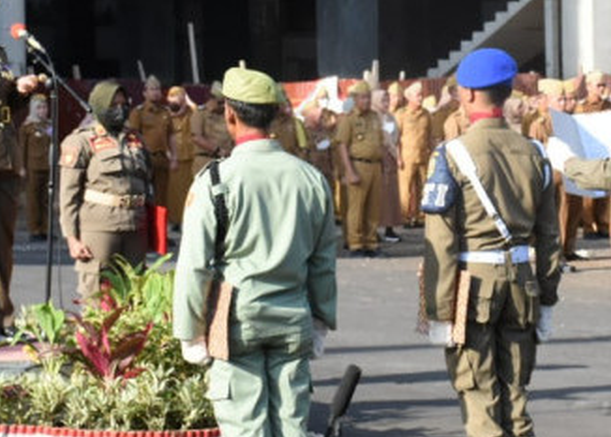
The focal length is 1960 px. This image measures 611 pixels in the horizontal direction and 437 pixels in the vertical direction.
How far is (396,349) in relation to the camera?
13820 millimetres

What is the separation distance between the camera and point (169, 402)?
9.37m

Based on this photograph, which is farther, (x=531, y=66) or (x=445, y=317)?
(x=531, y=66)

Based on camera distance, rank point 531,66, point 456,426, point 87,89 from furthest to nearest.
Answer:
point 531,66 → point 87,89 → point 456,426

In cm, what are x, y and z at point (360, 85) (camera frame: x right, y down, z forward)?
(64, -155, 2271)

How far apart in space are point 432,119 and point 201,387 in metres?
15.7

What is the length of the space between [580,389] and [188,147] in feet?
43.6

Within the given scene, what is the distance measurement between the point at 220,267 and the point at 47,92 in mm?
4555

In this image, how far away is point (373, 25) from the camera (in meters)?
38.8

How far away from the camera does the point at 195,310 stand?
7.52m

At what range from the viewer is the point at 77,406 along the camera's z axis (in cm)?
935

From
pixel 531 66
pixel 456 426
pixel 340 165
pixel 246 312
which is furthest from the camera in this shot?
pixel 531 66

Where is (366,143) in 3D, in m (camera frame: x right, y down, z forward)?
(0.69, -0.85, 22.24)

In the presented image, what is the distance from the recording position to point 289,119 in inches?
868

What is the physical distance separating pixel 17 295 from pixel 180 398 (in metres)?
7.79

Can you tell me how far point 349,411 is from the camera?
11.2 metres

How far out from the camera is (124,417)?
9.27 m

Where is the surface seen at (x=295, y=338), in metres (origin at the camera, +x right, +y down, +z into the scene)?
(-0.04, 0.46, 7.58)

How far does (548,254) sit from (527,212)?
0.21 m

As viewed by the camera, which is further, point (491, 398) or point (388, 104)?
point (388, 104)

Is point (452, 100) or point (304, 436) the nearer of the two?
point (304, 436)

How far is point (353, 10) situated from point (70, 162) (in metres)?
27.4

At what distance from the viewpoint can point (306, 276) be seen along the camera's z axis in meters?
7.68
